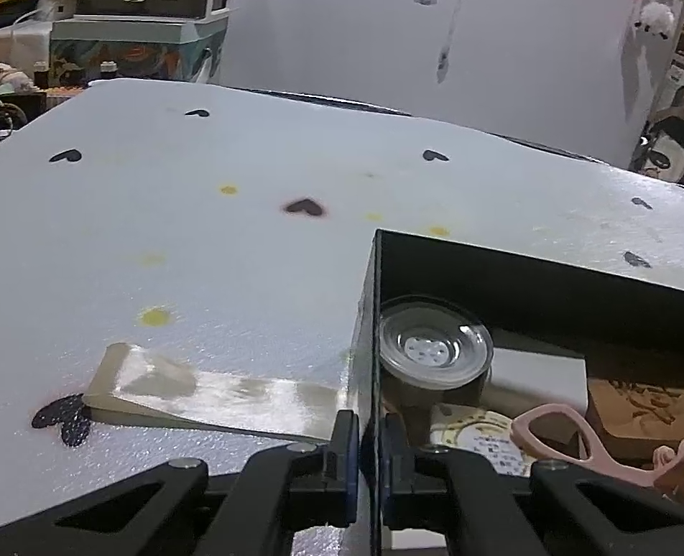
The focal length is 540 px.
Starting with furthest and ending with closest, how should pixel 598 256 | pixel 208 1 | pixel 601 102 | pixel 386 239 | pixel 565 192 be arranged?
pixel 601 102, pixel 208 1, pixel 565 192, pixel 598 256, pixel 386 239

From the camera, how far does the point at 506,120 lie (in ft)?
4.22

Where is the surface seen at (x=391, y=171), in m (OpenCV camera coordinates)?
(0.045, -0.097, 0.481)

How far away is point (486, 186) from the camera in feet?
1.62

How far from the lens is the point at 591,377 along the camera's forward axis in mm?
247

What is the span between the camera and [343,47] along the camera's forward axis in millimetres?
1240

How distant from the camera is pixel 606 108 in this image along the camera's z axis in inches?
48.56

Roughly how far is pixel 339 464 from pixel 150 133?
451 millimetres

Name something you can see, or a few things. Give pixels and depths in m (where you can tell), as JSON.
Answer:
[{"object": "white box", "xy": [535, 376], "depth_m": 0.231}, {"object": "clear-lidded jar", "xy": [435, 347]}, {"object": "carved brown block", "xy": [646, 408], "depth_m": 0.233}, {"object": "open black box", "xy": [553, 286], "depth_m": 0.249}]

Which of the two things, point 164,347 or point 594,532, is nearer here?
point 594,532

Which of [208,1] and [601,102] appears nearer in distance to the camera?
[208,1]

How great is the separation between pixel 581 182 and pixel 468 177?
0.16m

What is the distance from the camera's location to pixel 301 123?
0.55 m

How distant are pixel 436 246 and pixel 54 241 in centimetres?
23.8

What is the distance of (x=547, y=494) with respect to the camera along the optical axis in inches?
3.00

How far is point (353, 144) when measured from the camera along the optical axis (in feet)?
1.72

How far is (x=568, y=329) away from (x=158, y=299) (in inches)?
8.64

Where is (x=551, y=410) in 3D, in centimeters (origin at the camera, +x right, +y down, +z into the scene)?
(9.0, 5.7, 21.5)
